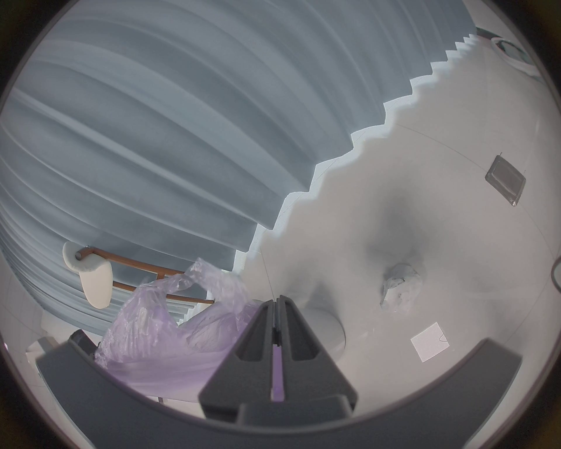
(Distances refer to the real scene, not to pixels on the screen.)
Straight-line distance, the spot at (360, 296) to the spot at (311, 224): 296 mm.
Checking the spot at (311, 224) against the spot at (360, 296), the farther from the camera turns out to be the spot at (311, 224).
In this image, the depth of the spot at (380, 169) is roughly 410 mm.
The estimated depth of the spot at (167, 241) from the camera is 551 mm.
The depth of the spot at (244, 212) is 553 mm.
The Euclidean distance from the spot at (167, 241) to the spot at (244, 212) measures 370 mm.
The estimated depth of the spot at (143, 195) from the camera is 414 mm.
